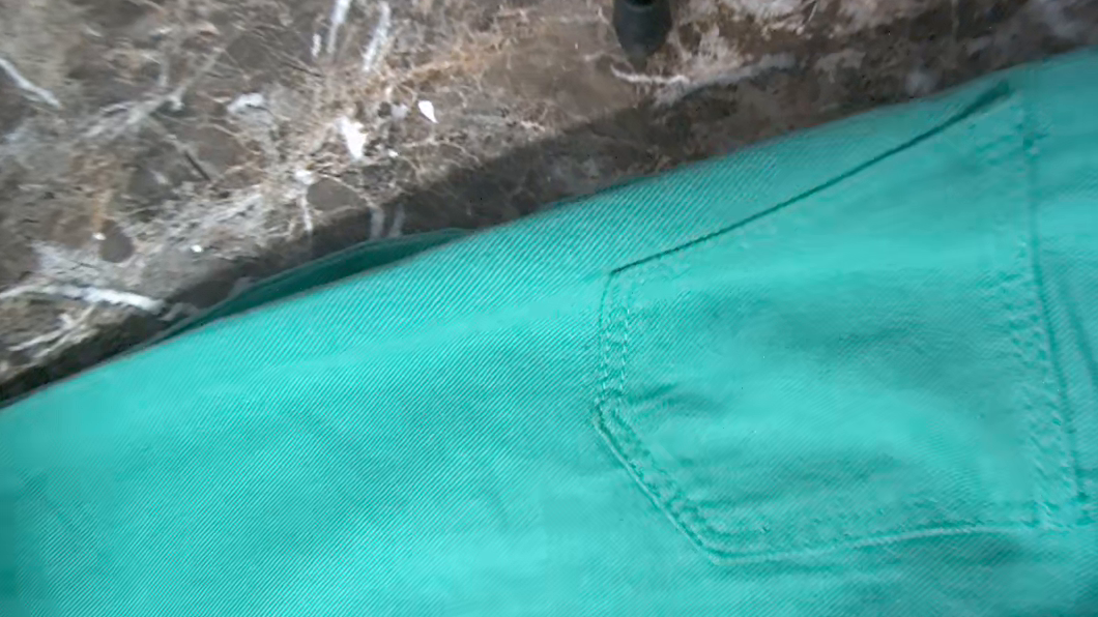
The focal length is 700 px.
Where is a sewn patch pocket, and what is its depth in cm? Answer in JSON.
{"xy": [827, 393], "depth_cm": 22.2}
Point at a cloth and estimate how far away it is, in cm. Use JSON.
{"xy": [1013, 389], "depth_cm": 19.5}
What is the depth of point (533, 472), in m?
0.25
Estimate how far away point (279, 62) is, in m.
0.27
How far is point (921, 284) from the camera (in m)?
0.20
